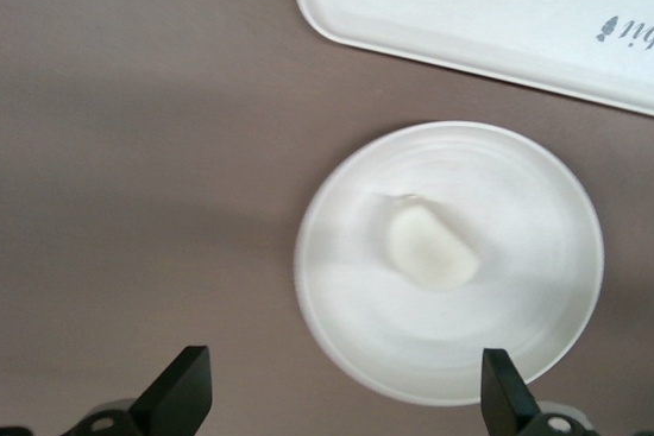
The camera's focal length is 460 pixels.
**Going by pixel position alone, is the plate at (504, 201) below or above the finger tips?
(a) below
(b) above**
(b) above

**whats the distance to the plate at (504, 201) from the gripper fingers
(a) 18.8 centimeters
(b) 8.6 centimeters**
(a) 18.8 centimeters

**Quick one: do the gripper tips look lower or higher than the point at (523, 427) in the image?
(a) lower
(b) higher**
(b) higher

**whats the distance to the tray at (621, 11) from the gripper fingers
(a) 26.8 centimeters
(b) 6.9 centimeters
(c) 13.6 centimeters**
(a) 26.8 centimeters

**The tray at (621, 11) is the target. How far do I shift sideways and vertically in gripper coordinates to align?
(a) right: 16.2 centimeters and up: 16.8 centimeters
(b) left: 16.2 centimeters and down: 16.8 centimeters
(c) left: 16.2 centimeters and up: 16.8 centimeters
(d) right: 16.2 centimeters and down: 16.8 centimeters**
(a) right: 16.2 centimeters and up: 16.8 centimeters

